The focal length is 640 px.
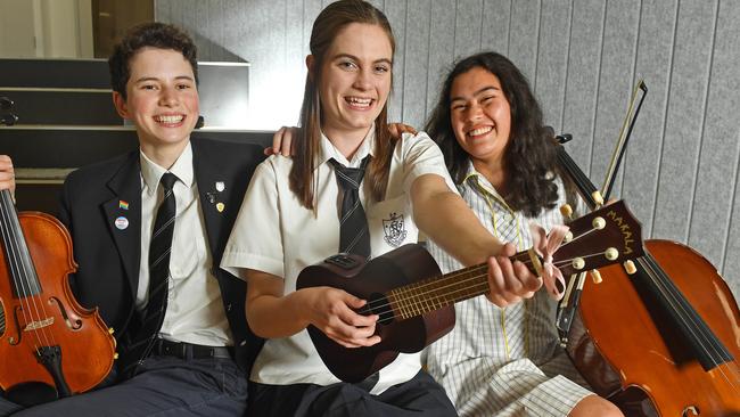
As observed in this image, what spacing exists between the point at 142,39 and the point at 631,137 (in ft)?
4.80

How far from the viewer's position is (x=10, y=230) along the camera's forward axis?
1239 mm

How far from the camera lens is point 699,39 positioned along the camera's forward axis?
6.01 ft

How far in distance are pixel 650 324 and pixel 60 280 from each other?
1.17 m

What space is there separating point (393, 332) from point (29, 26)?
5.55m

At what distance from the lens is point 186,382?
4.34 ft

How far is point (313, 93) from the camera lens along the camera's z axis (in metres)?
1.38

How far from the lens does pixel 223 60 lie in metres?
4.20

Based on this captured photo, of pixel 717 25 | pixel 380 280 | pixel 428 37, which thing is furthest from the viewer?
pixel 428 37

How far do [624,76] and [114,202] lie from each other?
1.56m

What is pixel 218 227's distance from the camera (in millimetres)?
1408

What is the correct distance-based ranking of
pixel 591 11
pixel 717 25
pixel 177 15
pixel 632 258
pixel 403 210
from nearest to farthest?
pixel 632 258, pixel 403 210, pixel 717 25, pixel 591 11, pixel 177 15

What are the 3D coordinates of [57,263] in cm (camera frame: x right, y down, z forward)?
(-63, 11, 129)

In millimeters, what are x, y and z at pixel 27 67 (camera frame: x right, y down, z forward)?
(-2014, -828, 3746)

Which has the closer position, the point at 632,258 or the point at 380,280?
the point at 632,258

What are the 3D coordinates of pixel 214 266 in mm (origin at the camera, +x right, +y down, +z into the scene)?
(-343, 127, 1405)

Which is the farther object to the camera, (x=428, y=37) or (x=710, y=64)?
(x=428, y=37)

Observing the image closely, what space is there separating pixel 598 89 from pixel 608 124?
124 millimetres

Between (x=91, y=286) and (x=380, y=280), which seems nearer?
(x=380, y=280)

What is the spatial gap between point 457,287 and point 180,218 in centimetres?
74

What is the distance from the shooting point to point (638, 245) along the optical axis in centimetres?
75

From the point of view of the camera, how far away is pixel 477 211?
1.54 m

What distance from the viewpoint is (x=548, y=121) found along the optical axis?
7.47 feet
